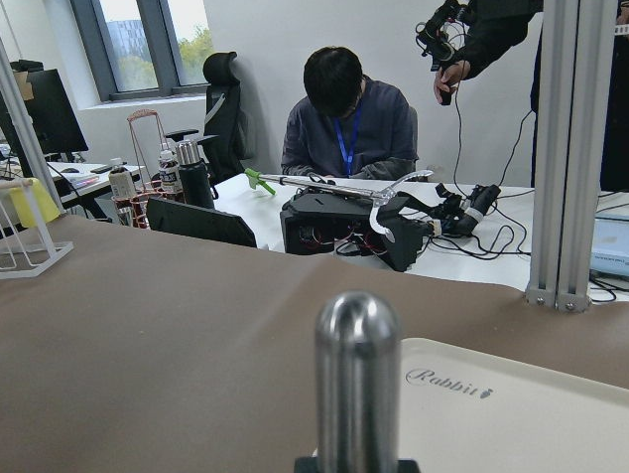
In camera coordinates, point (x=442, y=73) has a depth of 49.9 in.
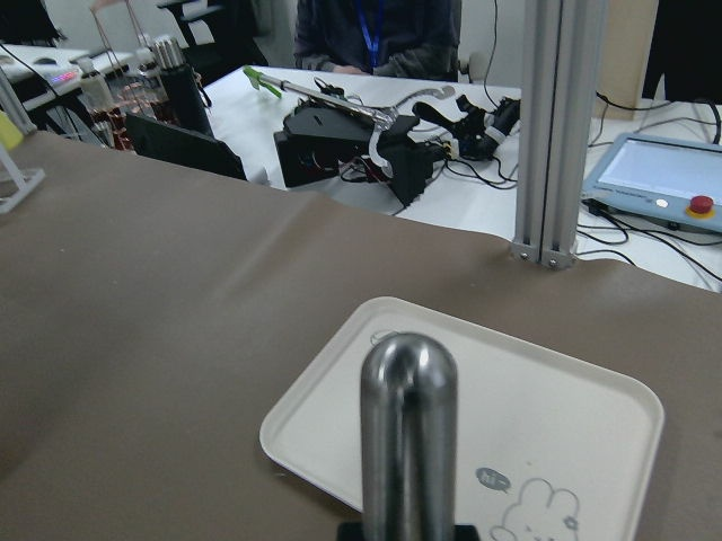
In camera coordinates, point (x=331, y=417) has a depth of 19.4 in.
